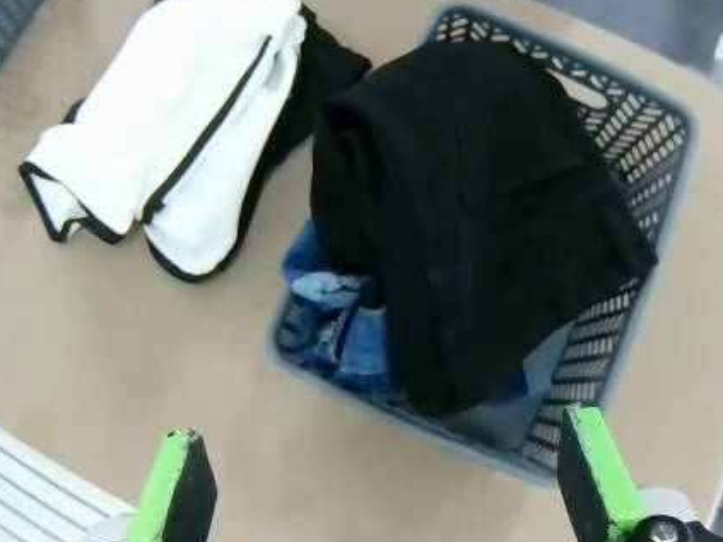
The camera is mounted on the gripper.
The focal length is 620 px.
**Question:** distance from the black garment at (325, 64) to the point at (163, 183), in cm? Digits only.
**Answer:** 17.9

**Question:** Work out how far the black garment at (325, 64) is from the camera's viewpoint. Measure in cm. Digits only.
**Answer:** 54.0

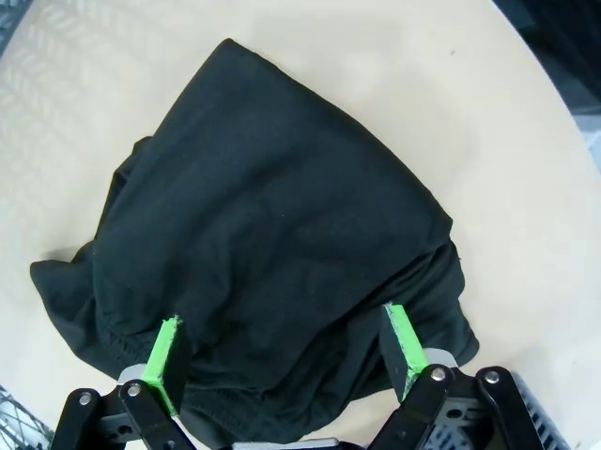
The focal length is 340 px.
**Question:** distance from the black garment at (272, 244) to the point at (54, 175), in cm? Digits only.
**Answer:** 16.6

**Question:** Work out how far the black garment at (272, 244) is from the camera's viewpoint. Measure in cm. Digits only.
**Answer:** 14.4

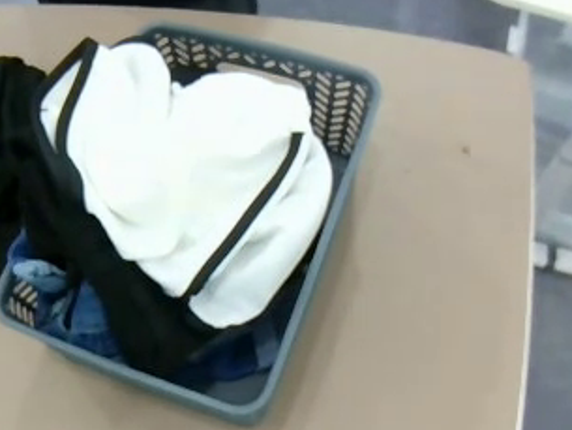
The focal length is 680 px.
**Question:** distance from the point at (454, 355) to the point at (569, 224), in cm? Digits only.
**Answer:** 109.8

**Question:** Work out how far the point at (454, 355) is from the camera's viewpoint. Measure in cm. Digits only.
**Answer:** 58.6

